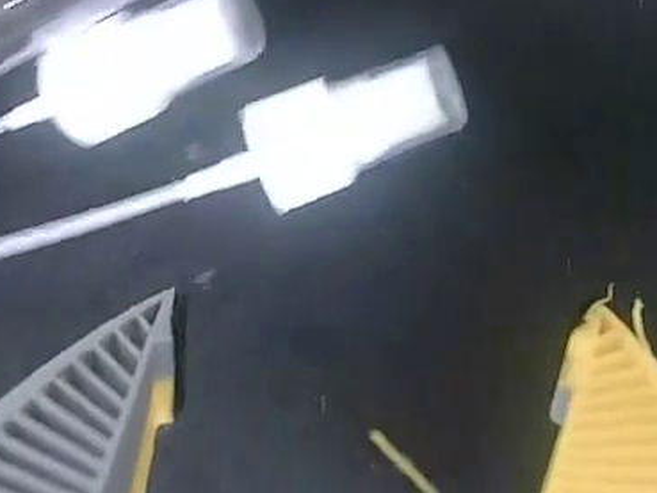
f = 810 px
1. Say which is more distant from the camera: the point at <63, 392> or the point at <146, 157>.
point at <146, 157>
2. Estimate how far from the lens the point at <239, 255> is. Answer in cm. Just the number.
18.9
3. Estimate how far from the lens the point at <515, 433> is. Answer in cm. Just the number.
18.6
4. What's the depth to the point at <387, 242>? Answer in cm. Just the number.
18.3
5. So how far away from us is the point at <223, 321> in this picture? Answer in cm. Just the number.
19.2
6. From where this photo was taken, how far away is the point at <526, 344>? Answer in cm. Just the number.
18.2
